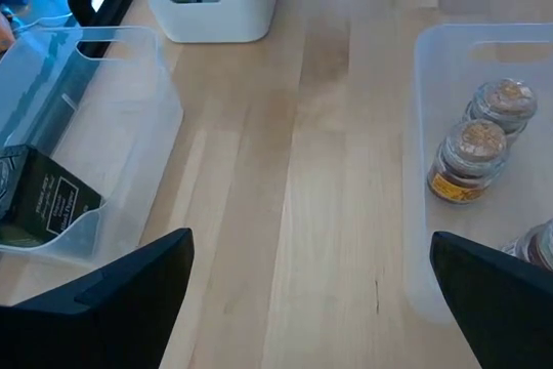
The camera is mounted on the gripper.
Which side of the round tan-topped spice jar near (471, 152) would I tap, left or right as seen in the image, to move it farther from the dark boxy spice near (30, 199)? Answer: left
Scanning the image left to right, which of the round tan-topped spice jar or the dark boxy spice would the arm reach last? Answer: the round tan-topped spice jar
